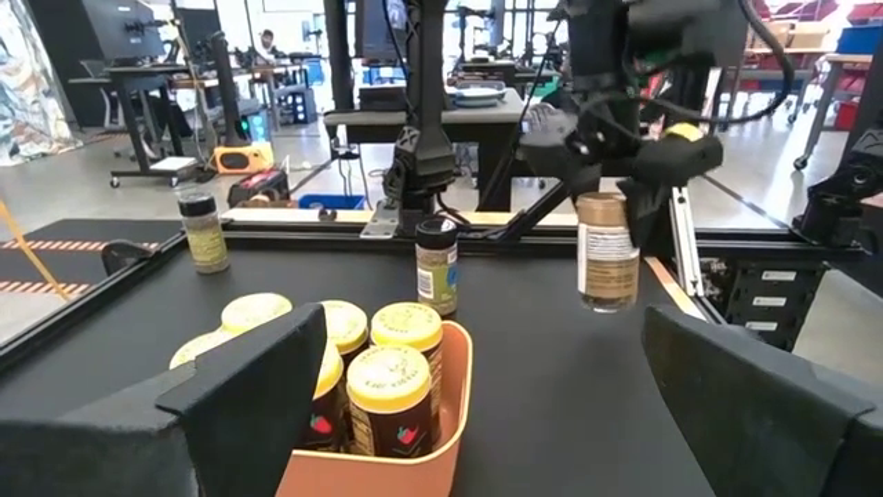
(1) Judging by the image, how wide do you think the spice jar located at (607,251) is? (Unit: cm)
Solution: About 5.8 centimetres across.
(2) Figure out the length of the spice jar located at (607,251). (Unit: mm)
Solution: Looks like 120 millimetres.
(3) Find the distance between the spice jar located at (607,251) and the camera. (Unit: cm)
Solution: It's 43.1 centimetres away.
